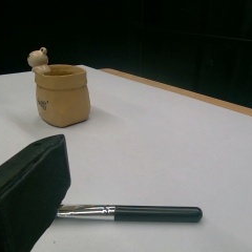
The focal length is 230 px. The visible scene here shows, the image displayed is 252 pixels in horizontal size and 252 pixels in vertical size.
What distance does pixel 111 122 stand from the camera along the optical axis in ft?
1.23

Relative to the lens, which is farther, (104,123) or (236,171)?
(104,123)

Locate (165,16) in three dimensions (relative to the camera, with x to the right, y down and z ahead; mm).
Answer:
(263, -729, 1488)

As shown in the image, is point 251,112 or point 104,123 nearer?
point 104,123

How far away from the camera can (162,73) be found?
1.65 meters

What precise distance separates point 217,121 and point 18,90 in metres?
0.42

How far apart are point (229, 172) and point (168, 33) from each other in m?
1.30

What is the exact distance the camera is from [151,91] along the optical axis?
1.729 feet

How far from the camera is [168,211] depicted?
0.19m

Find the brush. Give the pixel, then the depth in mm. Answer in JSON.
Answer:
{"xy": [131, 213], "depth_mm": 191}

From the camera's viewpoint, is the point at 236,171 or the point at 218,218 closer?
the point at 218,218

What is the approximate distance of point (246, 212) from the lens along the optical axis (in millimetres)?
199

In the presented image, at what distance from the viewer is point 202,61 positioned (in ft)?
5.12

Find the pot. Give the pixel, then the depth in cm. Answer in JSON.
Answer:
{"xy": [62, 94], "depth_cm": 33.4}

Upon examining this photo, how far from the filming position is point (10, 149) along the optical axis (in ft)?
0.99

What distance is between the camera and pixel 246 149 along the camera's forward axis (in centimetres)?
29.9

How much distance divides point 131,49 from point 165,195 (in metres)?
1.44

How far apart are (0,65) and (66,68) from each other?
2.179 ft

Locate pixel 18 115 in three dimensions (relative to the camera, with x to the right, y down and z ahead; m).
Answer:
(-0.172, -0.016, 0.397)
